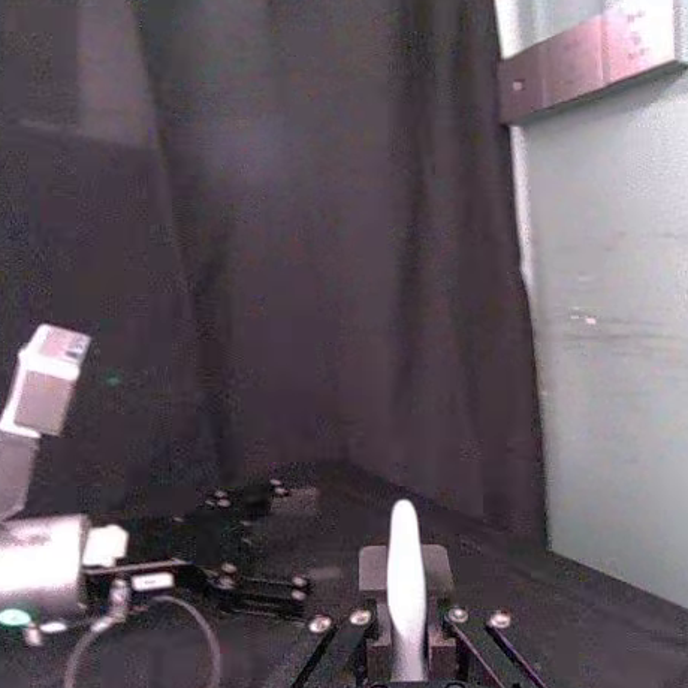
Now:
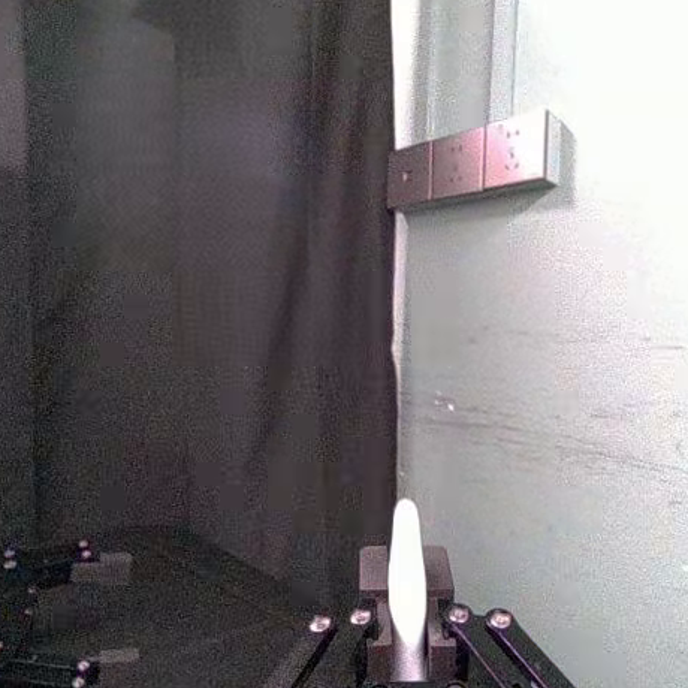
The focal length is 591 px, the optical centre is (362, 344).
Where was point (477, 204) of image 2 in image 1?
[600, 102]
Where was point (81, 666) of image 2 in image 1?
[298, 582]
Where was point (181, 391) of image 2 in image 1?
[323, 336]
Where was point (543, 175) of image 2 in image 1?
[675, 57]
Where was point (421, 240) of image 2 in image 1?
[541, 151]
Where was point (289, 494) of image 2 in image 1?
[435, 422]
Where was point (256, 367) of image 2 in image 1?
[389, 305]
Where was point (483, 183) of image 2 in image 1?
[605, 78]
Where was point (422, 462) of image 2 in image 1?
[565, 380]
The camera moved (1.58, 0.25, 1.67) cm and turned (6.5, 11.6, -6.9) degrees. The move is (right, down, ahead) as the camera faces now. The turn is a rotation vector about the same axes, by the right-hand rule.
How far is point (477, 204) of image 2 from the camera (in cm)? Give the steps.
Same point in image 1: (600, 102)
Lens distortion: small
Corrected for the turn = (600, 102) rotated by (-6.5, -11.6, 6.9) degrees = (485, 209)
Parallax in x = 485 - 477 = 8 px, too small to triangulate
Depth ≈ 81.0 cm
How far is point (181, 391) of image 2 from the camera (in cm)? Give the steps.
Same point in image 1: (323, 336)
Lens distortion: small
Corrected for the turn = (323, 336) rotated by (-6.5, -11.6, 6.9) degrees = (196, 392)
Parallax in x = 196 - 181 = 15 px
Pixels from centre = 196 - 362 = -166 px
Depth = (focal length * move right - pixels from centre * move ahead) / parallax = (591 * 1.58 - (-166) * 1.67) / 15 = (933.78 - (-277.22)) / 15 = 1211 / 15 = 80.7 cm
